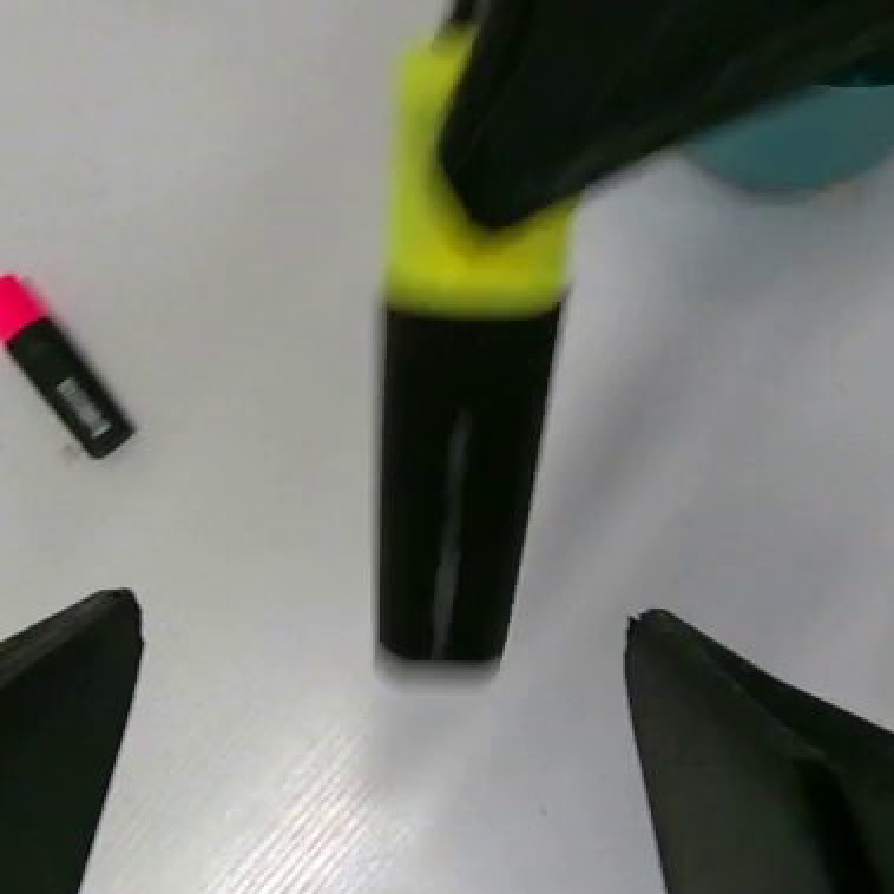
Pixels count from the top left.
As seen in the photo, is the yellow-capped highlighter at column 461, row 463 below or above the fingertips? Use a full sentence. In the photo, the yellow-capped highlighter at column 461, row 463 is above the fingertips.
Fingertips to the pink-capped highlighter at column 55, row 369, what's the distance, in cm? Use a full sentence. The distance from the fingertips to the pink-capped highlighter at column 55, row 369 is 34.8 centimetres.
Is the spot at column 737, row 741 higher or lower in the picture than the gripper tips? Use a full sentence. The spot at column 737, row 741 is lower in the picture.
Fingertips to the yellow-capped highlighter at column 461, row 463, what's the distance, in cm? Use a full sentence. The distance from the fingertips to the yellow-capped highlighter at column 461, row 463 is 2.9 centimetres.
